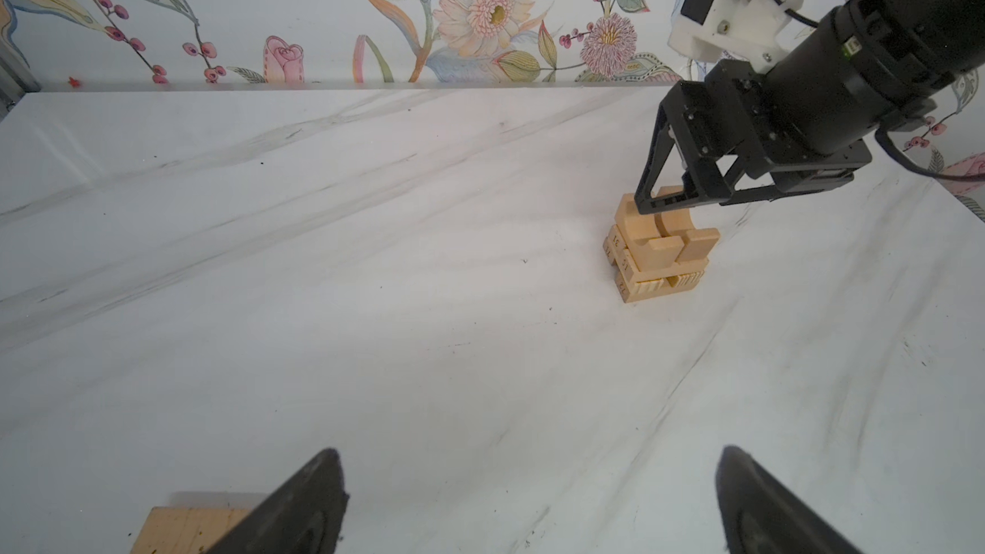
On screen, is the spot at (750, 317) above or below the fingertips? Above
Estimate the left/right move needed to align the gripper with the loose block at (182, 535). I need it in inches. Left by 7.5 inches
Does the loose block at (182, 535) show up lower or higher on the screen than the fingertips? Lower
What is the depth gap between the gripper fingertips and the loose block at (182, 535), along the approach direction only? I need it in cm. 6.3 centimetres
